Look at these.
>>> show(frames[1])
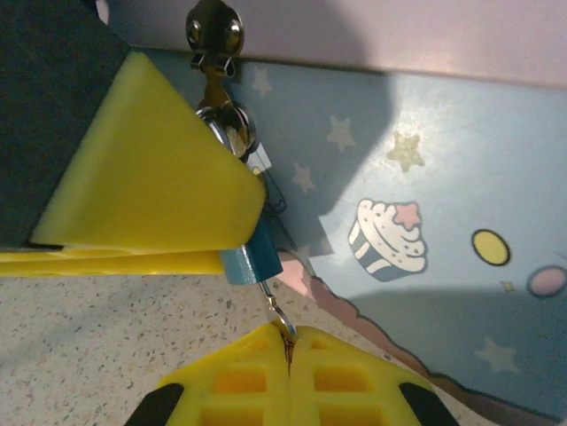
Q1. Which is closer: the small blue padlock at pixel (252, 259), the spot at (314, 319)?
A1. Pretty sure it's the small blue padlock at pixel (252, 259).

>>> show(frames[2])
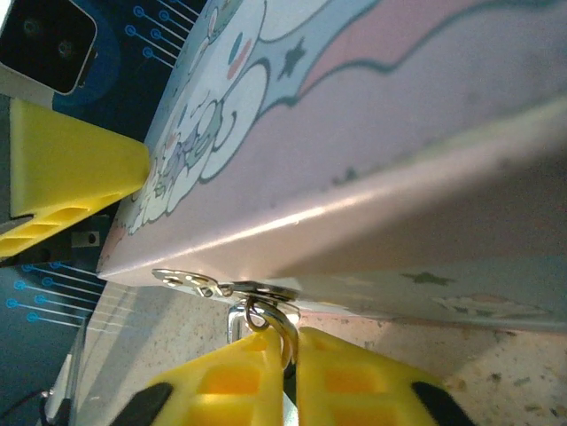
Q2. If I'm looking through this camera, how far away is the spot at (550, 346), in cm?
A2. Roughly 7.2 cm.

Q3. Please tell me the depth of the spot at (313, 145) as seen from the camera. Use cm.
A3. Looks like 4.1 cm.

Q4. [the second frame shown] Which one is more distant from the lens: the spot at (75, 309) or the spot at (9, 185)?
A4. That's the spot at (75, 309).

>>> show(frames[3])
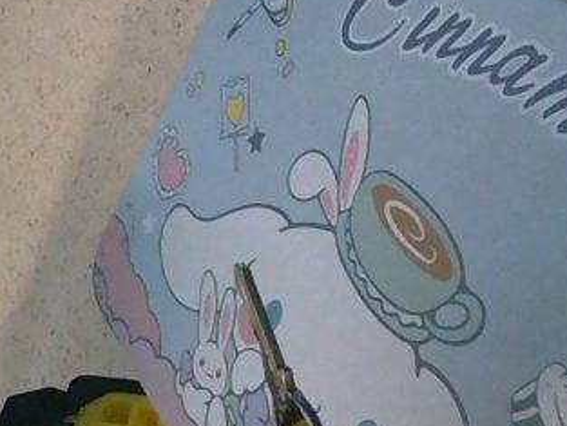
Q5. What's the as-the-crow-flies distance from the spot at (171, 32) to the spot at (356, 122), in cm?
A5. Somewhere around 22.0 cm.

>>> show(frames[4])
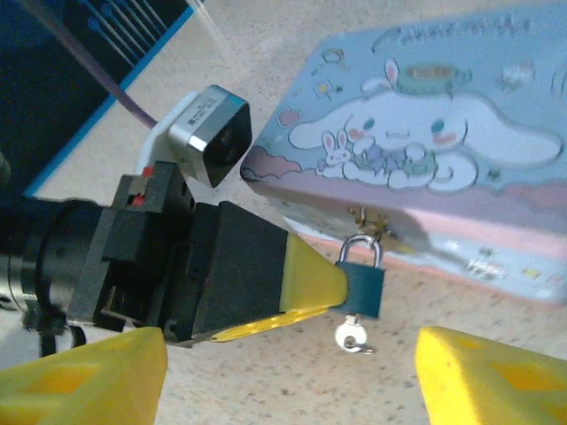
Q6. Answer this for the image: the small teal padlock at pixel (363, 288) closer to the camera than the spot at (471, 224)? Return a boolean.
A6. False

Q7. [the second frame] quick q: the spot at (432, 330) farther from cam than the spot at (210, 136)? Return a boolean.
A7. True

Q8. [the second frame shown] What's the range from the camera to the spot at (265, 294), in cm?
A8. It's 9.4 cm away.

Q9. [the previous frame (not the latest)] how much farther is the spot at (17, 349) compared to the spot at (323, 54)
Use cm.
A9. The spot at (17, 349) is farther by 26.5 cm.

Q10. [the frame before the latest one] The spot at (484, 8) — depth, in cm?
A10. Somewhere near 12.3 cm.

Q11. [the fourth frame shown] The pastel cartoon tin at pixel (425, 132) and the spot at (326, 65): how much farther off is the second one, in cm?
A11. The spot at (326, 65) sits 6.7 cm further back.

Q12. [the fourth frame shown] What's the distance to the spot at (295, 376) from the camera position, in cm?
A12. 20.6 cm from the camera.

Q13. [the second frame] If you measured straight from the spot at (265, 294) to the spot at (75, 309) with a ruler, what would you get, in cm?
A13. Close to 73.2 cm.

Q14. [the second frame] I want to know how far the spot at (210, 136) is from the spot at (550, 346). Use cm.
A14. About 8.4 cm apart.

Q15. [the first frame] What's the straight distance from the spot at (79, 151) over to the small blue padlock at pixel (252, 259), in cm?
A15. They're about 4.2 cm apart.

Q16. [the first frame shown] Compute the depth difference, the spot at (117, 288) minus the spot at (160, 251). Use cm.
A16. 15.2 cm, approximately.

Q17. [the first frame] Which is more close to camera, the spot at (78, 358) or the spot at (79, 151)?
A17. Looks like the spot at (79, 151).

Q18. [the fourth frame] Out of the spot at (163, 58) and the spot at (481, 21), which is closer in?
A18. It's the spot at (481, 21).

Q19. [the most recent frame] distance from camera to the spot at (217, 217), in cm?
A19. It's about 15.8 cm away.

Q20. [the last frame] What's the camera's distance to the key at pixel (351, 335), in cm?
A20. It's 16.0 cm away.

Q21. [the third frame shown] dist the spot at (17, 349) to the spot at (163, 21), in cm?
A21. Estimated: 20.9 cm.

